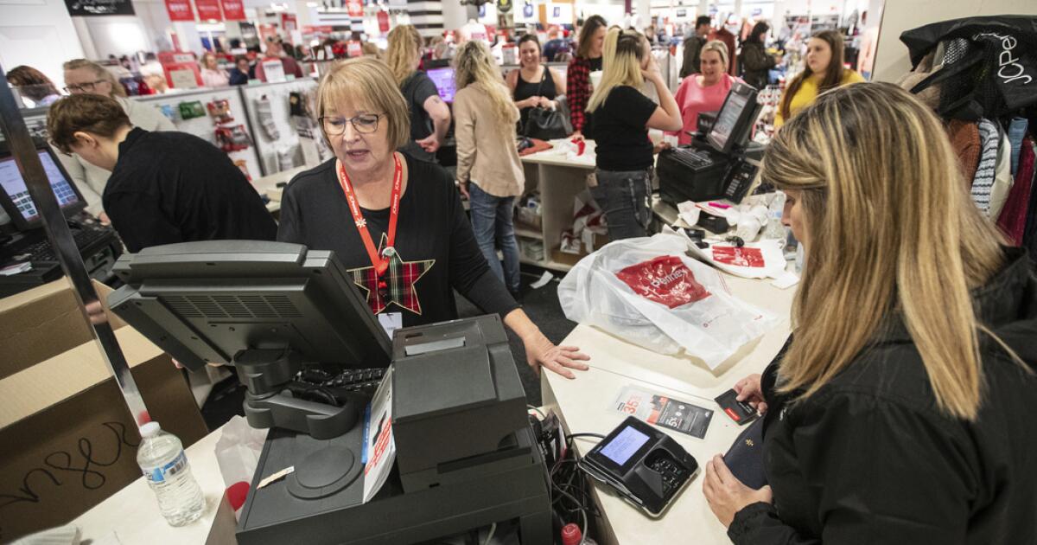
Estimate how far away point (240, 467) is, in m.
1.073
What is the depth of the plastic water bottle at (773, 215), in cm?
224.2
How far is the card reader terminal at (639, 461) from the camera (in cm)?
107.4
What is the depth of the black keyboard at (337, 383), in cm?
92.6
